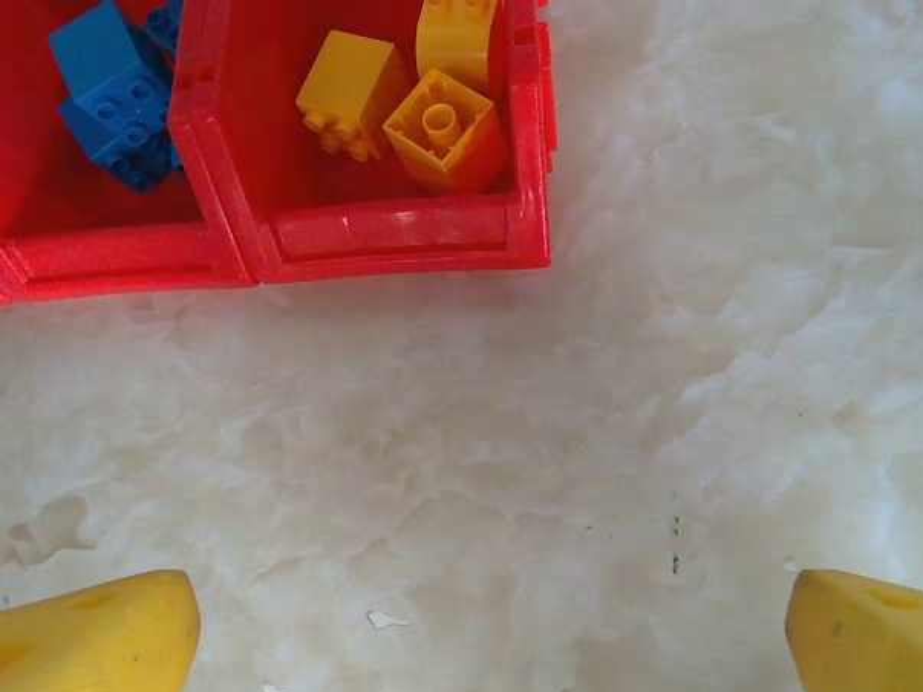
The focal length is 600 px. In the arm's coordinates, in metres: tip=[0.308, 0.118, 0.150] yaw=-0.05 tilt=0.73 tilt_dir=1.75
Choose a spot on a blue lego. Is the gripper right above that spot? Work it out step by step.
Blue lego: at (117, 75)
Going straight down, the gripper lands at: (566, 560)
Gap right in the image: about -0.164 m
Gap up in the image: about 0.184 m
Image right, in the arm's axes = (cos(yaw), sin(yaw)) = (cos(-0.05), sin(-0.05)) = (0.999, -0.050)
Image up, in the arm's axes = (-sin(yaw), cos(yaw)) = (0.050, 0.999)
Move = gap right * image right + gap up * image up = -0.164 * (0.999, -0.050) + 0.184 * (0.050, 0.999) = (-0.155, 0.192) m
Target = tip + move = (0.308, 0.118) + (-0.155, 0.192) = (0.153, 0.310) m
Distance to move = sqrt((-0.155)^2 + 0.192^2) = 0.247 m
Lined up (within 0.02 m)? 0.247 >= 0.02, so no
